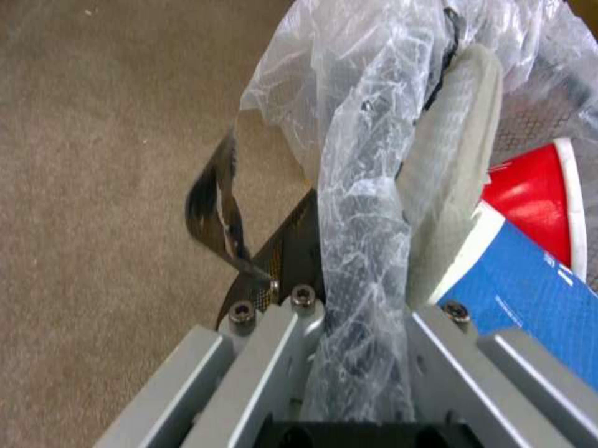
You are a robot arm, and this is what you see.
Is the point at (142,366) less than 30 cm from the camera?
no
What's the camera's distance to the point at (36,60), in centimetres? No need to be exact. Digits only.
52
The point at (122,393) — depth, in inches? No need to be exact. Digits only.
14
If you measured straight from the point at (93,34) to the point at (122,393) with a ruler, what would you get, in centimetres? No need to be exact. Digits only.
53
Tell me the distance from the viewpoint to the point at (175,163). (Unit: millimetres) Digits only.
532
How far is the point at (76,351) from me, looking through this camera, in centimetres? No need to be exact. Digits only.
37
